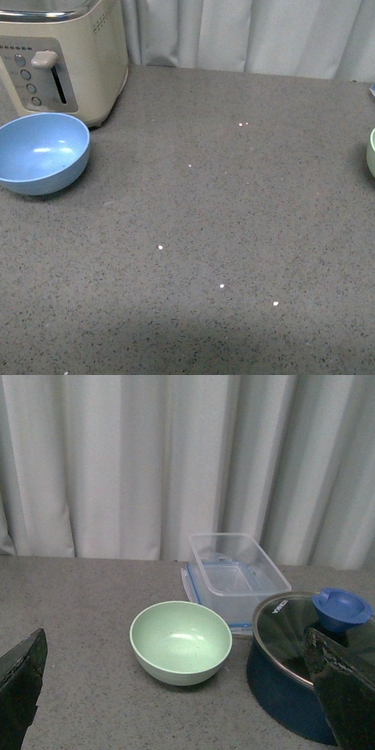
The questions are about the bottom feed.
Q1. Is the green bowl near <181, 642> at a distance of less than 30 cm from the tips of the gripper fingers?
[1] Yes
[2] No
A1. [2] No

